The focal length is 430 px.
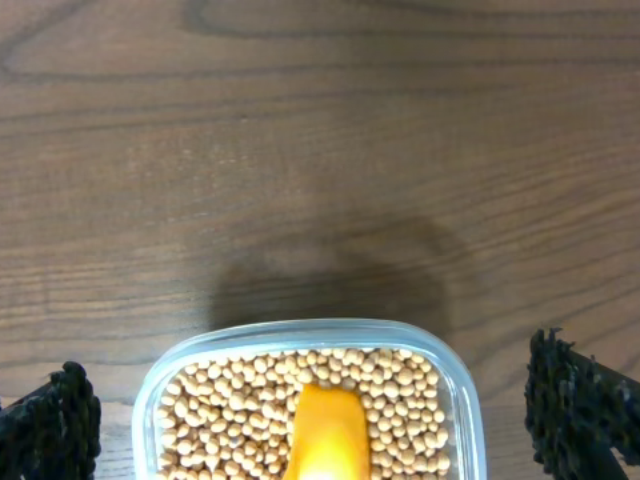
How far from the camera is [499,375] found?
270mm

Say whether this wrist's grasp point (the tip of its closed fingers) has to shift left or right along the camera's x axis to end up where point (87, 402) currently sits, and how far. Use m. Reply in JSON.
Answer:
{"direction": "left", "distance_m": 0.045}

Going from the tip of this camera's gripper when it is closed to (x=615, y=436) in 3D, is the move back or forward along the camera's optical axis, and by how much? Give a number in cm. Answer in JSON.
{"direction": "back", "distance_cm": 2.4}

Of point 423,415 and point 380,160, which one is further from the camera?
point 380,160

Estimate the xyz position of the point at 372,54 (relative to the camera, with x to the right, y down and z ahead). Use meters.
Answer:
(0.032, -0.112, 0.262)

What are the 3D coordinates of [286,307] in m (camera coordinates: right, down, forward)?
(-0.021, 0.042, 0.268)

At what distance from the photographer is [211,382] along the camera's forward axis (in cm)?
21.1

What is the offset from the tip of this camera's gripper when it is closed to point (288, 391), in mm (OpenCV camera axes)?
(-10, 41, 119)

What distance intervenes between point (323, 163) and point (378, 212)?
45 mm

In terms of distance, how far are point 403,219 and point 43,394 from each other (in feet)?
0.714

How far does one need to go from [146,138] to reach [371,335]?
18.2 cm

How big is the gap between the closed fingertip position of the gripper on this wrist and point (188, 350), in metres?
0.119

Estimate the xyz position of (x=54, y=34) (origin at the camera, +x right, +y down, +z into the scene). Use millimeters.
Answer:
(-168, -130, 262)

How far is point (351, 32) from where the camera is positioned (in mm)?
261

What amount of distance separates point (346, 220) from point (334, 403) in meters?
0.109

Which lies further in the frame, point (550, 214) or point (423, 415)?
point (550, 214)

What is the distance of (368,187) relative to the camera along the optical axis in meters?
0.265

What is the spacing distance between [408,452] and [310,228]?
0.132 m

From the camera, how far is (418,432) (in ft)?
0.696

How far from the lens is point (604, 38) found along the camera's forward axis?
0.856ft

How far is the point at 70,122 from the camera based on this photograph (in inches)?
10.39

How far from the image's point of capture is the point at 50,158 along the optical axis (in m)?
0.265

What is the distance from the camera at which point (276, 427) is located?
21.3cm

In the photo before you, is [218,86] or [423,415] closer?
[423,415]

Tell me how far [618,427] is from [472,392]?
13.2cm
